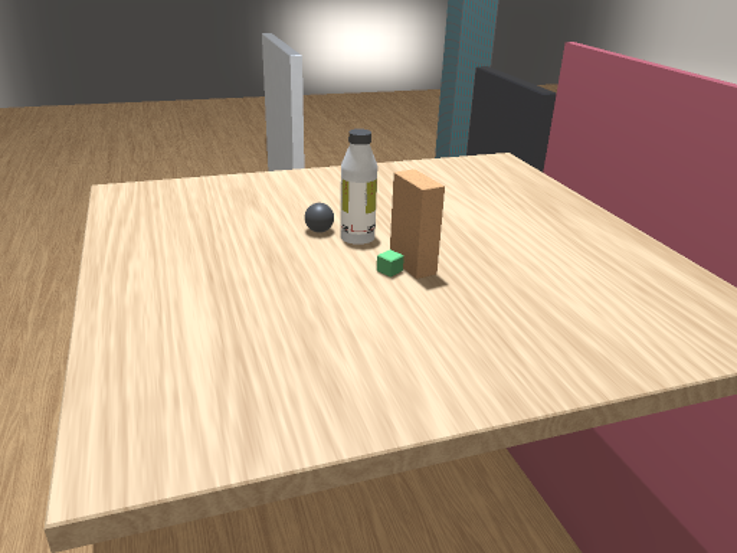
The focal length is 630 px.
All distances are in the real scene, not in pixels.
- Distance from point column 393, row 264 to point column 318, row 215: 6.1 in
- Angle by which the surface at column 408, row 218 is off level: 90 deg
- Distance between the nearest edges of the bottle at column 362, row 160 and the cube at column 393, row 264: 2.8 in
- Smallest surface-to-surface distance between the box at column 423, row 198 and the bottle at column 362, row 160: 2.1 in
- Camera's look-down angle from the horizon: 28 deg
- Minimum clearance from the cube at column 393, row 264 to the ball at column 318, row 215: 4.7 in
